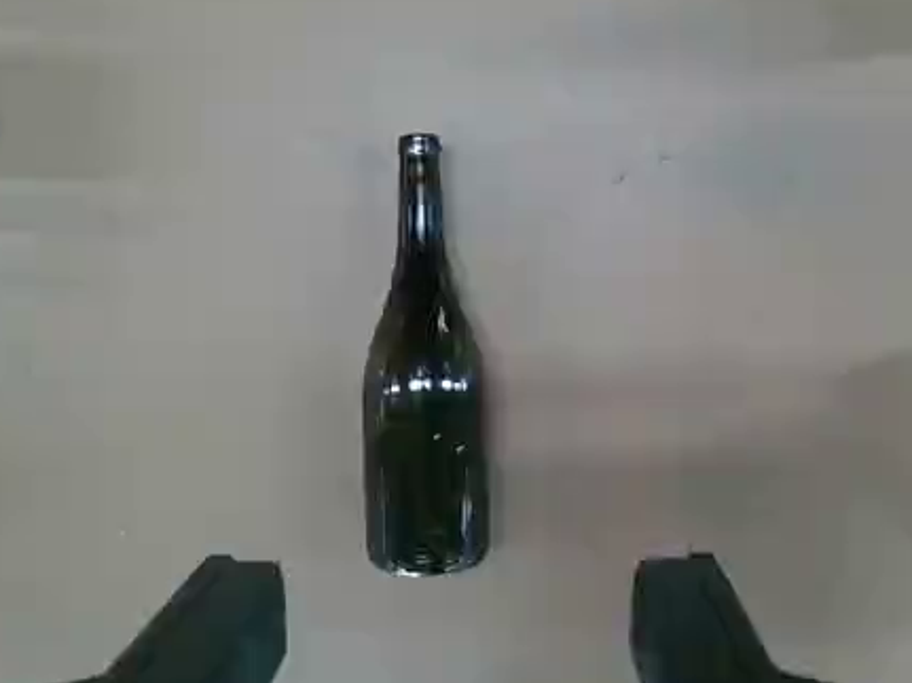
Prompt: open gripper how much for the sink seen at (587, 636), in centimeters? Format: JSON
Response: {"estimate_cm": null}

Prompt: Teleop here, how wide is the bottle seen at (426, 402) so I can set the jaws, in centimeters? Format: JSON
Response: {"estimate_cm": 7.6}

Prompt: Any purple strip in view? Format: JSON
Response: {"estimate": false}

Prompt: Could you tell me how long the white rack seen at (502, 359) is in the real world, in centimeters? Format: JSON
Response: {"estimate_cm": null}

